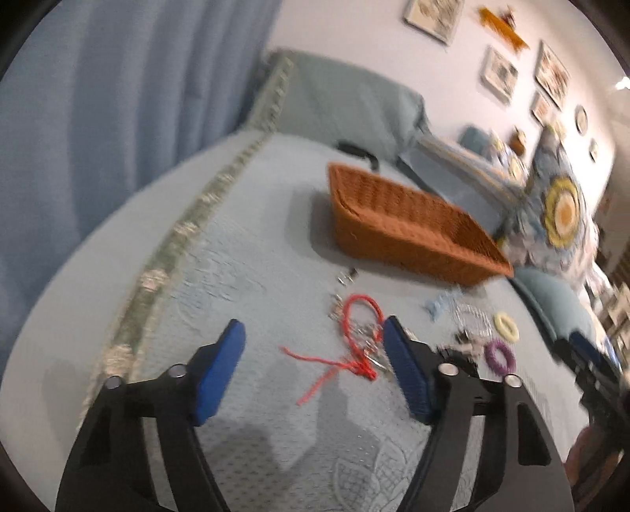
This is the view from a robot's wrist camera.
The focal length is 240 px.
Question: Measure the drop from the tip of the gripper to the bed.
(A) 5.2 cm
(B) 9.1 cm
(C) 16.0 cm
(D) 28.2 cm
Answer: A

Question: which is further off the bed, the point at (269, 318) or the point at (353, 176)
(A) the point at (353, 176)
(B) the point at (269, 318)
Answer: A

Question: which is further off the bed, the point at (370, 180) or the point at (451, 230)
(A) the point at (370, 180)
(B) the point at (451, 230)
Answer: A

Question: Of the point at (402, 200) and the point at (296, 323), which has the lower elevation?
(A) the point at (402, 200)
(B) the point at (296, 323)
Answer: B

